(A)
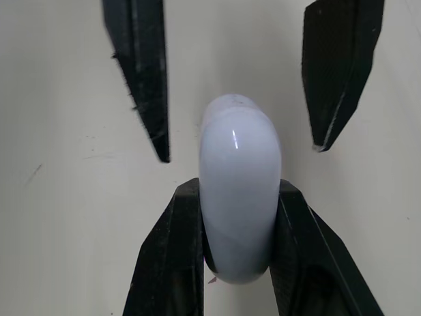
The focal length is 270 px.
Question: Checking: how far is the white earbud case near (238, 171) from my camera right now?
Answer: 61 mm.

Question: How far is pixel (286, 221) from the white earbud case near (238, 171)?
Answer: 18 mm.

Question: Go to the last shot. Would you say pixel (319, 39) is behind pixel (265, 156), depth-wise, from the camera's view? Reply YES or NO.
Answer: YES.

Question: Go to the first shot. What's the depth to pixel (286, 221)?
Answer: 65 mm.

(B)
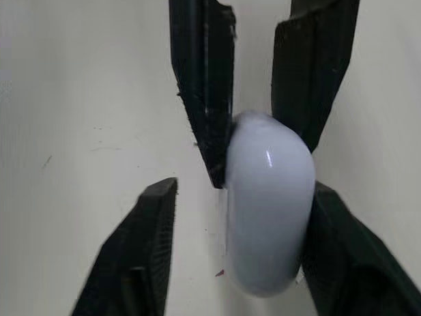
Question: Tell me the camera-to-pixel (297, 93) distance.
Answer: 73 mm.

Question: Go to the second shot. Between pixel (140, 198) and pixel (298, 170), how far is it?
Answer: 46 mm.

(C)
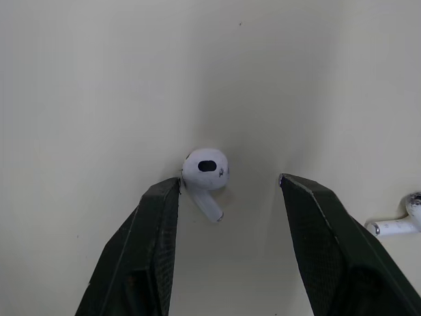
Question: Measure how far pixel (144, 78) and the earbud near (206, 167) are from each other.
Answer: 38 mm.

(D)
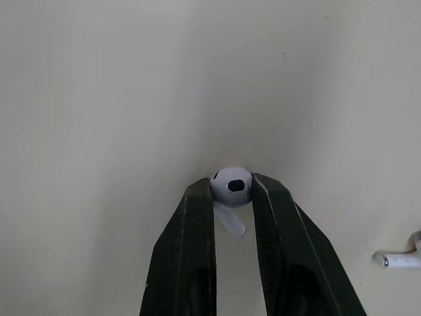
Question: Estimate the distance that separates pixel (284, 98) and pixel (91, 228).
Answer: 85 mm.

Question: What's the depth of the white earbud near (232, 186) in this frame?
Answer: 95 mm.

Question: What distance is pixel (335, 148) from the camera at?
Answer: 100 mm.

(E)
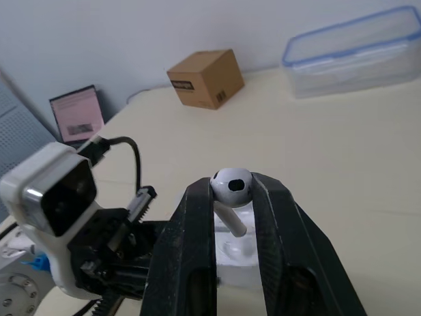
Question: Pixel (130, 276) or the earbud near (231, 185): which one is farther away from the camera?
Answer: Pixel (130, 276).

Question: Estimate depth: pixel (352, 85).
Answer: 438 mm.

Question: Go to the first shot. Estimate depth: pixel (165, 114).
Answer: 71 mm.

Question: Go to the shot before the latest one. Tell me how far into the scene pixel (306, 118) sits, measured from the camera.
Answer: 95 mm.

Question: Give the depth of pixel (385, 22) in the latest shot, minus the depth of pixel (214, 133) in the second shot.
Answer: 365 mm.

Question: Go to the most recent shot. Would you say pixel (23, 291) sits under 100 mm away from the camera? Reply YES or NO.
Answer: NO.

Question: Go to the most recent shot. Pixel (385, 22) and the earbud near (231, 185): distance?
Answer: 496 mm.

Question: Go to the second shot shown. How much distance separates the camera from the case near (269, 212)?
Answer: 66 mm.

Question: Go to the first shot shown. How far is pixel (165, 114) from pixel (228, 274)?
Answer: 46 mm.

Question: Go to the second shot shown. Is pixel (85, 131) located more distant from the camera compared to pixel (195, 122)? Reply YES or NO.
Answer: YES.

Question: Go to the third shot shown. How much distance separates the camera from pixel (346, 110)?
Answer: 101 mm.

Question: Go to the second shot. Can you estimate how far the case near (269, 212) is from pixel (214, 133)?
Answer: 24 mm.

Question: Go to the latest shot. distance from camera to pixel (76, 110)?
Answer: 1073 mm.

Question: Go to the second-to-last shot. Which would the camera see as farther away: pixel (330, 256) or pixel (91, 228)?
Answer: Pixel (91, 228).

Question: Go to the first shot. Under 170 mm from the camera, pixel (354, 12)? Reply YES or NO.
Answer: YES.

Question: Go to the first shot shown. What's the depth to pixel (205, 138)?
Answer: 67 mm.

